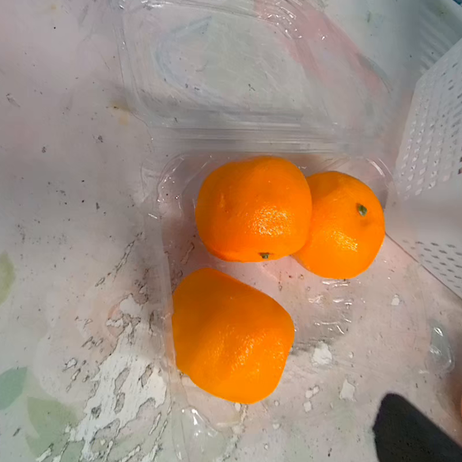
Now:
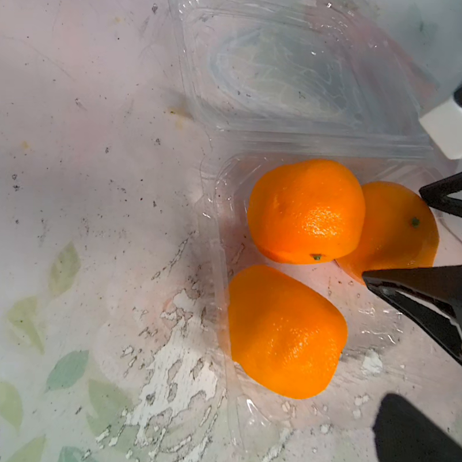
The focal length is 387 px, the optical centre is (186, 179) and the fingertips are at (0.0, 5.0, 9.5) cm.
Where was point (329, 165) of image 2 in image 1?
[276, 163]
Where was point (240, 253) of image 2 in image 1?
[189, 253]
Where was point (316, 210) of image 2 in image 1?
[262, 210]
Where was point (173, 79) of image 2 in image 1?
[115, 71]
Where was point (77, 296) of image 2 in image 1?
[13, 309]
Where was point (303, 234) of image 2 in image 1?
[250, 234]
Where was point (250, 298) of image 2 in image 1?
[194, 306]
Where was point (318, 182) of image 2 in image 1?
[265, 180]
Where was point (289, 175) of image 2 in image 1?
[236, 174]
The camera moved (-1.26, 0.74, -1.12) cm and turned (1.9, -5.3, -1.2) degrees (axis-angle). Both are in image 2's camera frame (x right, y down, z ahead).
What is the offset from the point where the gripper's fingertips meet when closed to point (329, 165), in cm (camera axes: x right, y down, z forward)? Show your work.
In image 1: (276, 163)
Lens distortion: small
Without the rotation = (276, 163) rotated by (-1.9, 5.3, 1.2) degrees = (315, 178)
Parallax in x = 315 - 329 = -14 px
Pixels from centre = 315 - 186 = 129 px
Depth = (focal length * move right - pixels from centre * move ahead) / parallax = (387 * (-1.26) - 129 * (-1.12)) / (-14) = (-487.62 - (-144.48)) / (-14) = -343.14 / (-14) = 24.5 cm
Right of the camera = (x - centre x) * depth / focal length = (329 - 186) * 24.5 / 387 = 9.1 cm
Down from the camera = (y - centre y) * depth / focal length = (165 - 179) * 24.5 / 387 = -0.9 cm
From the fingertips = (right, down, depth) - fingertips = (9.1, -0.9, 24.5) - (0.0, 5.0, 9.5) = (9.1, -5.9, 15.0) cm
Between the fingers? no
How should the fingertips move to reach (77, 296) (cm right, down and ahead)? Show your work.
In image 1: (13, 309)
Lens distortion: small
Without the rotation = (13, 309) rotated by (-1.9, 5.3, 1.2) degrees = (50, 315)
Parallax in x = 50 - 77 = -27 px
Pixels from centre = 50 - 186 = -136 px
Depth = (focal length * move right - pixels from centre * move ahead) / parallax = (387 * (-1.26) - (-136) * (-1.12)) / (-27) = (-487.62 - 152.32) / (-27) = -639.94 / (-27) = 23.7 cm
Right of the camera: about -6.6 cm
Down from the camera: about 6.6 cm
From the fingertips = (right, down, depth) - fingertips = (-6.6, 6.6, 23.7) - (0.0, 5.0, 9.5) = (-6.6, 1.6, 14.2) cm
Between the fingers? no
